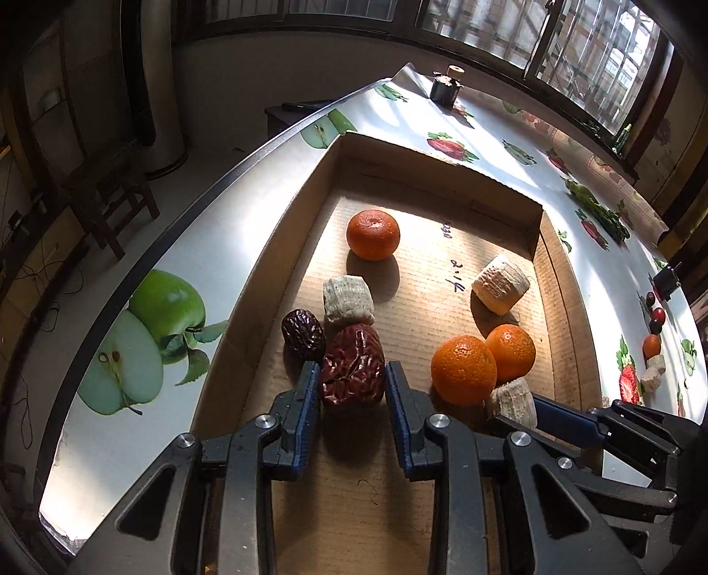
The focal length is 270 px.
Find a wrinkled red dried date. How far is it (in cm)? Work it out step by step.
Pixel: (352, 366)
Opposite edges: (322, 367), (383, 367)
Span in the image = 383 - 322 = 61 px
Physical span ≈ 2.6 cm
Depth = focal length * physical span / span in the image = 270 * 2.6 / 61 = 11.5 cm
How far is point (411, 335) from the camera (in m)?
0.148
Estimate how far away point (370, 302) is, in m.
0.135
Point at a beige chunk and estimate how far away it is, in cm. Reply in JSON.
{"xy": [500, 284], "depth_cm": 14.6}
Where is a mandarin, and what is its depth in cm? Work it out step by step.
Pixel: (372, 230)
Opposite edges: (346, 235), (400, 235)
Span in the image = 400 - 346 = 54 px
Physical span ≈ 3.2 cm
Depth = focal length * physical span / span in the image = 270 * 3.2 / 54 = 16.0 cm
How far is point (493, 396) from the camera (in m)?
0.116
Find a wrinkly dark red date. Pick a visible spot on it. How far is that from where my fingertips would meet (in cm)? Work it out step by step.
Where the fingertips would meet: at (352, 368), depth ≈ 13.1 cm
Wrinkly dark red date: at (303, 334), depth ≈ 12.2 cm
Forward = object depth - fingertip depth = 12.2 - 13.1 = -0.9 cm
Right of the fingertips ≈ -2.2 cm
Down from the fingertips ≈ -1.8 cm
Distance = sqrt(forward^2 + right^2 + down^2) = sqrt((-0.9)^2 + (-2.2)^2 + (-1.8)^2) = 3.0 cm
